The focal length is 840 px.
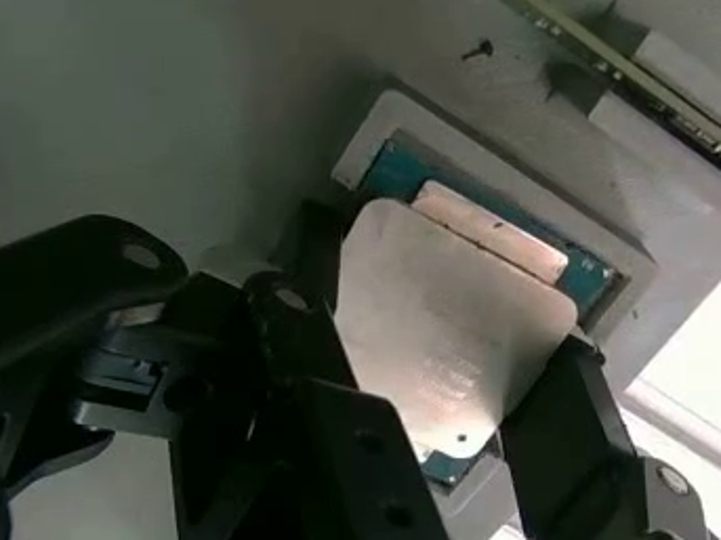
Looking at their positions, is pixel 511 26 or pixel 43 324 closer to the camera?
pixel 43 324

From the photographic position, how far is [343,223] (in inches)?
5.75

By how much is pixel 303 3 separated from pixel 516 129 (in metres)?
0.041

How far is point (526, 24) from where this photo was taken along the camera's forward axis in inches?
5.54

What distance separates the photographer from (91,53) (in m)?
0.144

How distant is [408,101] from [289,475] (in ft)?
0.225

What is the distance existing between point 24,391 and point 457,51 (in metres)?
0.089

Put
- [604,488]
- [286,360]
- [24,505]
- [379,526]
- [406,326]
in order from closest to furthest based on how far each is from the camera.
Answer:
[379,526] < [286,360] < [604,488] < [406,326] < [24,505]

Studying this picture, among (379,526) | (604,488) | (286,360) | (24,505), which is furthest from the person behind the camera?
(24,505)

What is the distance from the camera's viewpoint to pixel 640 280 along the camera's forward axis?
0.477 feet

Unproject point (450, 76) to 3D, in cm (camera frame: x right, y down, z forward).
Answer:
(1.5, -3.2, 14.4)

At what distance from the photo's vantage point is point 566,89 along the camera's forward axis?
0.141 meters

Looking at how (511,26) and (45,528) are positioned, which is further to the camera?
(45,528)

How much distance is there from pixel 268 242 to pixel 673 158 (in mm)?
72

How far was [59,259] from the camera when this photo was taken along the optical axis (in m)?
0.102

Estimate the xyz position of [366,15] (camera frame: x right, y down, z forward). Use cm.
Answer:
(0.1, -4.1, 14.1)

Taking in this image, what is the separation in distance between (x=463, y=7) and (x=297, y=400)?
78mm

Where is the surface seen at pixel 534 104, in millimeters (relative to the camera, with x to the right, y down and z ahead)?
(30, -28, 145)

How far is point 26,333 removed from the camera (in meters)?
0.088

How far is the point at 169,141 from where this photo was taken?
14.9cm

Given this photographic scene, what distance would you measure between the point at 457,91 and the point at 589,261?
3.7cm

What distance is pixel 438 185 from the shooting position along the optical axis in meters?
0.138

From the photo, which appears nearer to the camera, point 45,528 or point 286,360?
point 286,360
